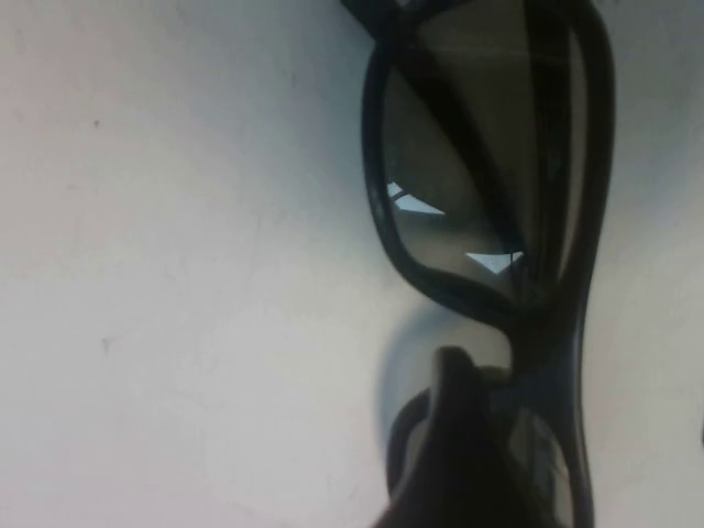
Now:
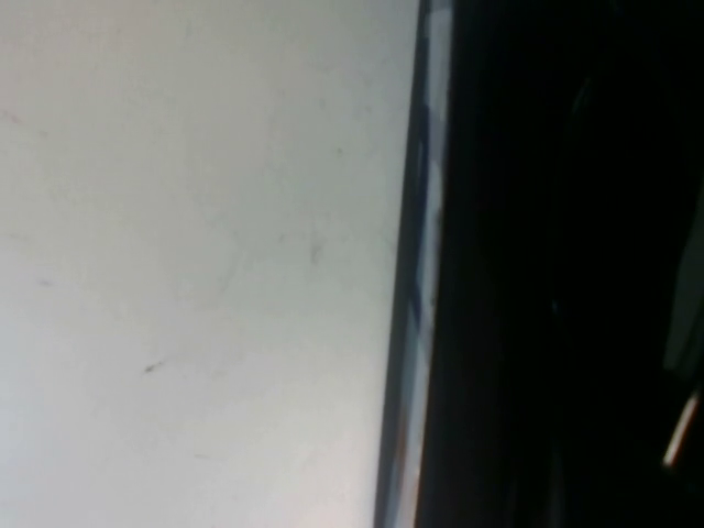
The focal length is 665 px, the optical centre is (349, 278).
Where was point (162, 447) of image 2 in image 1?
out of view
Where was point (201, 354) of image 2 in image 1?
out of view
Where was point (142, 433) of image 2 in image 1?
out of view
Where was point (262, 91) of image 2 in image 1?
out of view
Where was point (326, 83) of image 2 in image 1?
out of view
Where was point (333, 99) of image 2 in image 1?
out of view
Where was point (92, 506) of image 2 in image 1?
out of view
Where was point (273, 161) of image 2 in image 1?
out of view
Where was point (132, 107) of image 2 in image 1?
out of view
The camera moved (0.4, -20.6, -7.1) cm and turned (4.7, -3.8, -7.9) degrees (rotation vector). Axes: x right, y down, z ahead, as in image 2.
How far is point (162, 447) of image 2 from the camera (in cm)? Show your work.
Match in image 1: out of view, so can't triangulate
Estimated depth: about 15.7 cm
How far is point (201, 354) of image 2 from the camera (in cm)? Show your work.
Match in image 1: out of view, so can't triangulate
Estimated depth: about 14.9 cm
